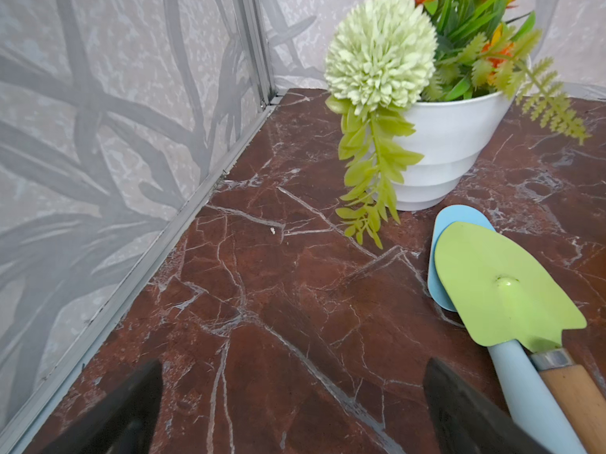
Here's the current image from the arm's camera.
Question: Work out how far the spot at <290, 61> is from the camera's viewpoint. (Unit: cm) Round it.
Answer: 47 centimeters.

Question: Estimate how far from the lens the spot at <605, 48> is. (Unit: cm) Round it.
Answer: 33 centimeters.

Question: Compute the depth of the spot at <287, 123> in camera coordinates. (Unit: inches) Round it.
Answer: 16 inches.

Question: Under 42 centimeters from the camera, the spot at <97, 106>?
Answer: Yes.

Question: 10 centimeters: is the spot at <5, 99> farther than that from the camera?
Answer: Yes.

